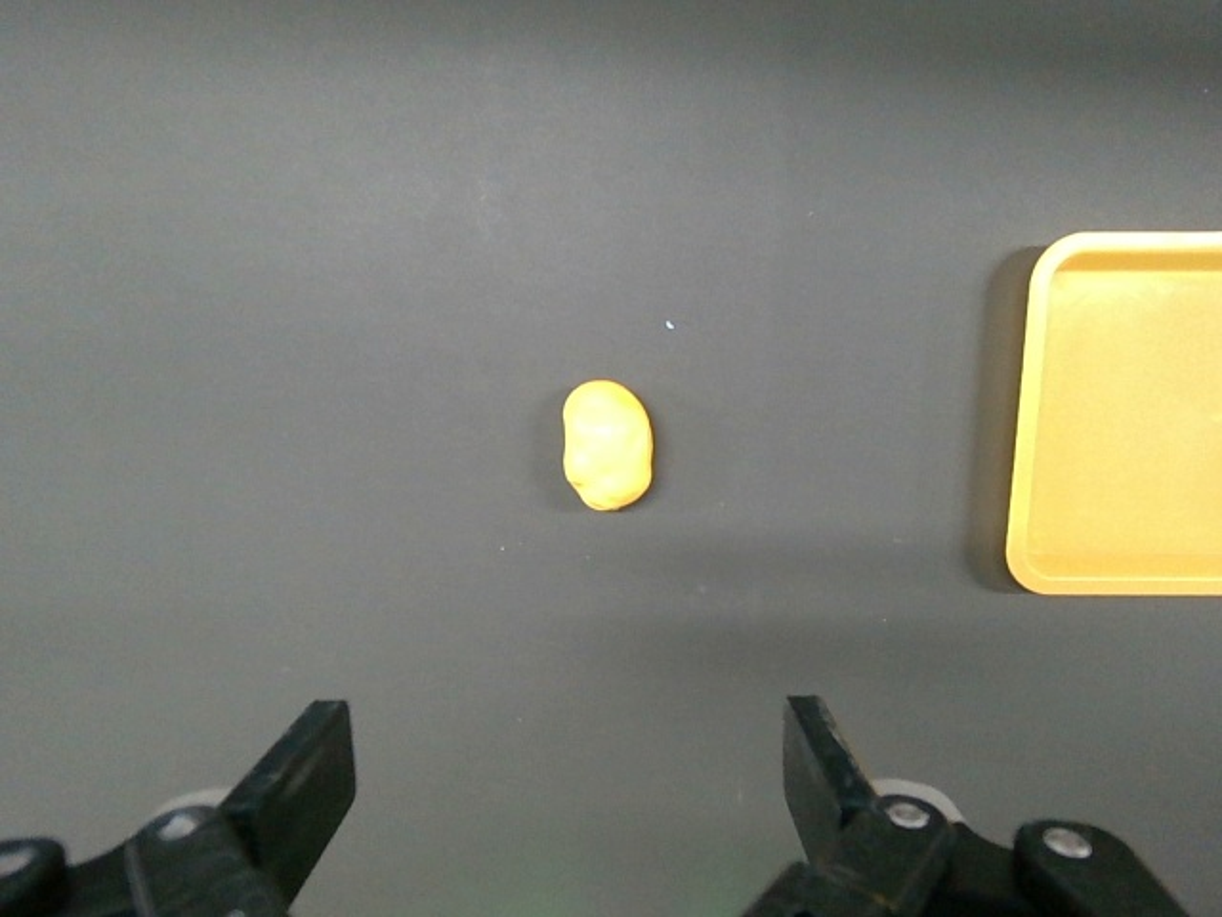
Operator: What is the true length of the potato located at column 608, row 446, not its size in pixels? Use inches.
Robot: ~3.7 inches
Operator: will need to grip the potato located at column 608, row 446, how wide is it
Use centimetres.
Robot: ~6.4 centimetres
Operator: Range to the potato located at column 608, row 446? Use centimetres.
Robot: ~51.8 centimetres
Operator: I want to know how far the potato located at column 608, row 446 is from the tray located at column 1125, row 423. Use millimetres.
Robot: ~391 millimetres
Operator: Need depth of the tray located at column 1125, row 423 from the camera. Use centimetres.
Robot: ~55.3 centimetres
